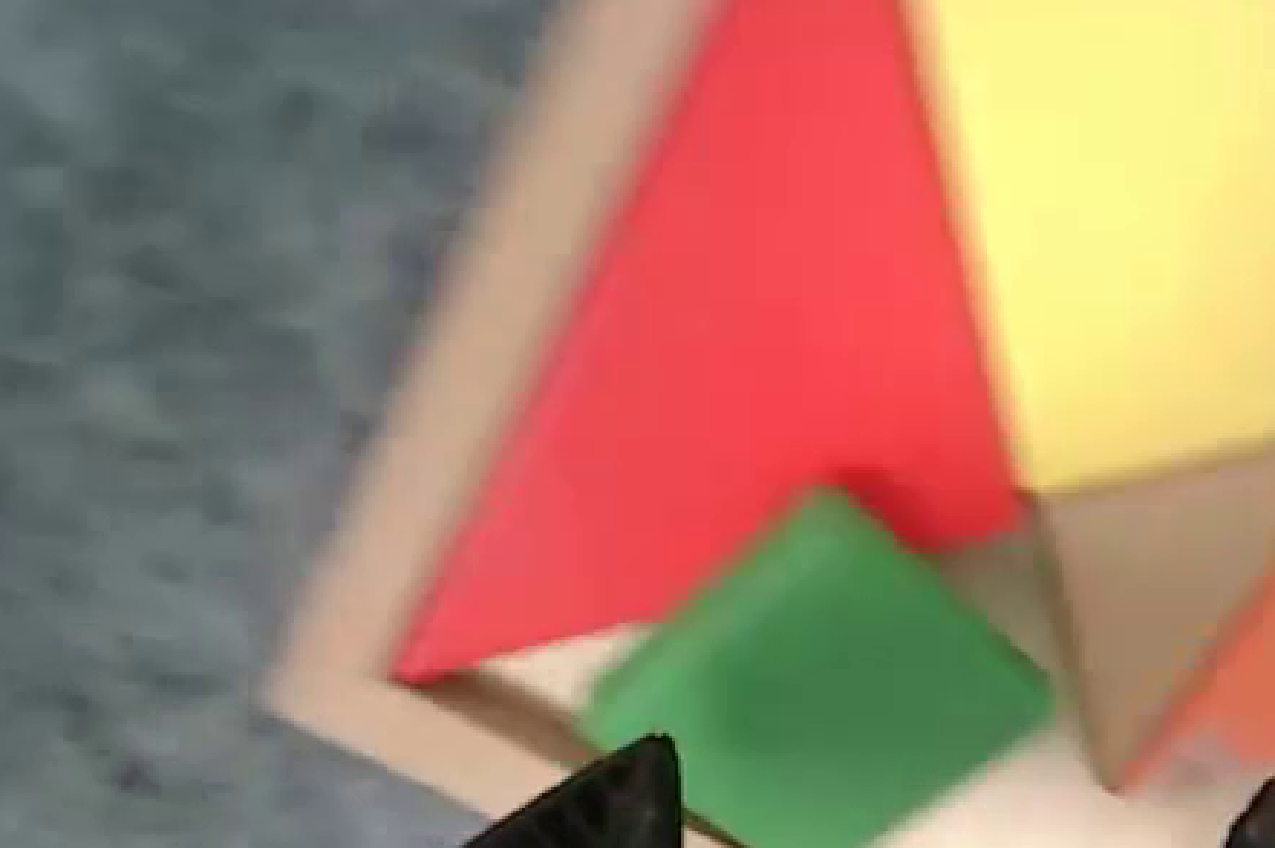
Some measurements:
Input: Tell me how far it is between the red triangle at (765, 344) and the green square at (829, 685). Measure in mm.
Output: roughly 37 millimeters
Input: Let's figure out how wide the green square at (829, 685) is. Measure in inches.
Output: It's about 1.5 inches across.
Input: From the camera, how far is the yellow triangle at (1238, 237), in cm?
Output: It's about 13.0 centimeters away.
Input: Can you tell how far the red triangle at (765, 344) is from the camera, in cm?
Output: That's 13.8 centimeters.
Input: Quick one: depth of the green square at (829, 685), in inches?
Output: Approximately 5.6 inches.
